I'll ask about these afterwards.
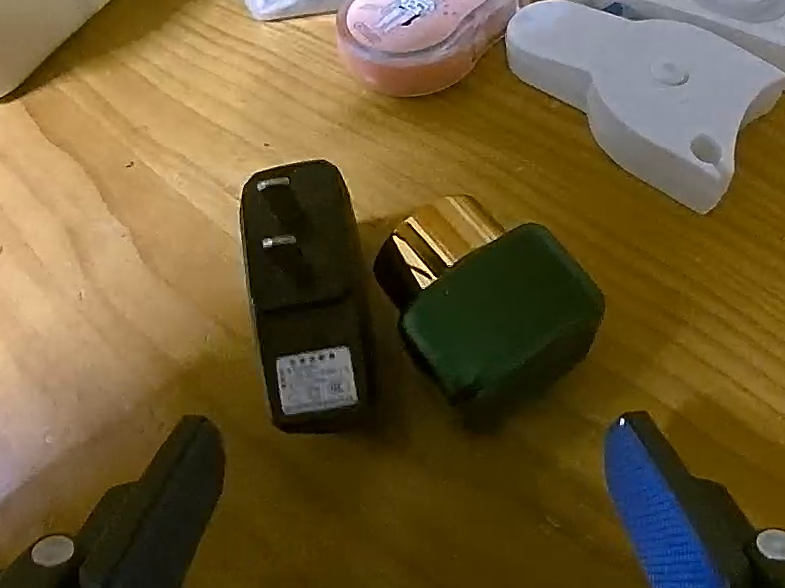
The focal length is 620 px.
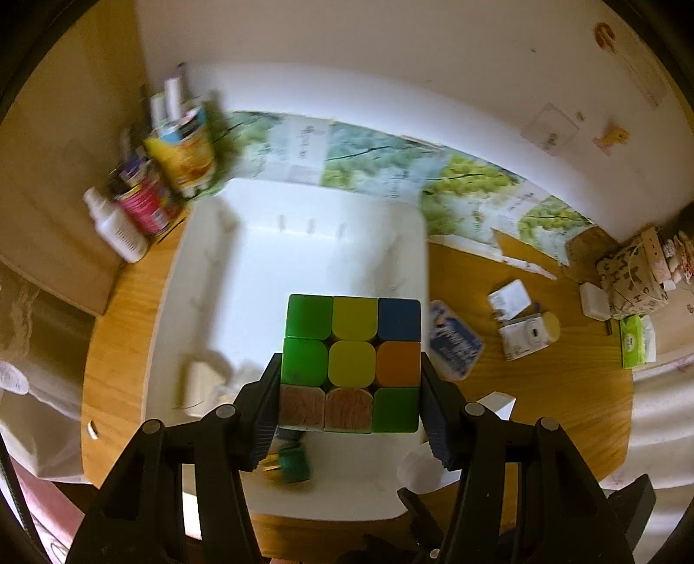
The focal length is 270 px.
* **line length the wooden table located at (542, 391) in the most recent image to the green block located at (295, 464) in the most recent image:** 37.2 cm
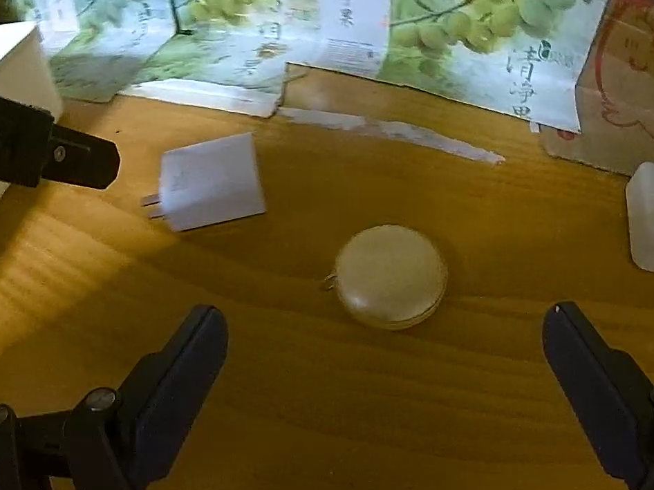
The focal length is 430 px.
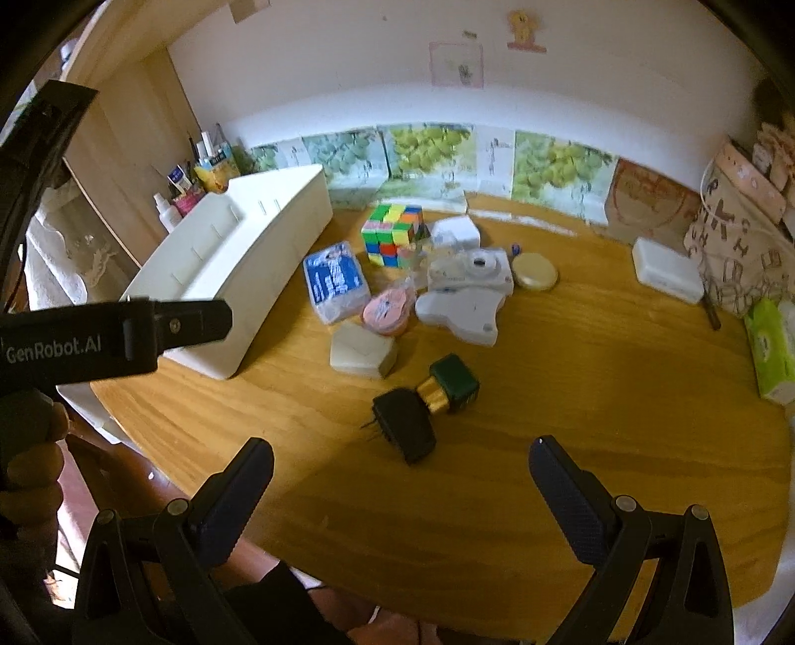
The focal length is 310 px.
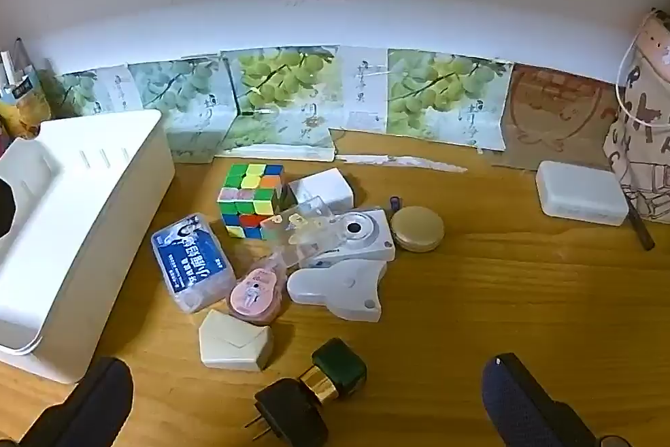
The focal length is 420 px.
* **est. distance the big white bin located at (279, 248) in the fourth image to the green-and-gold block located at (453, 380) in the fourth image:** 24.9 cm
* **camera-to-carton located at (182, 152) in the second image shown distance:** 24.8 cm
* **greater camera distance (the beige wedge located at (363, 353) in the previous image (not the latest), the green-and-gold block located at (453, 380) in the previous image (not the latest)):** the beige wedge
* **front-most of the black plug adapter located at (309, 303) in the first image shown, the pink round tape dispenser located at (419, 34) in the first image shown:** the black plug adapter
